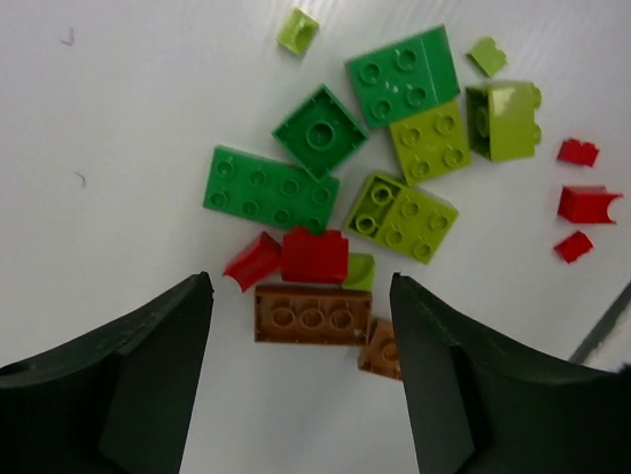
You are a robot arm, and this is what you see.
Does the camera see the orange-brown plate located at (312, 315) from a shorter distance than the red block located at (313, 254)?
Nope
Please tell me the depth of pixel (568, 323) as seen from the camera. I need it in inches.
10.3 inches
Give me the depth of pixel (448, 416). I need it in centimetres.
8.9 centimetres
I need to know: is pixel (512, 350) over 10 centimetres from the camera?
Nope
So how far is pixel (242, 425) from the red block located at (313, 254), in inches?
5.7 inches
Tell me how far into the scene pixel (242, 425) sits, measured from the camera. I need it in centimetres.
29.0 centimetres
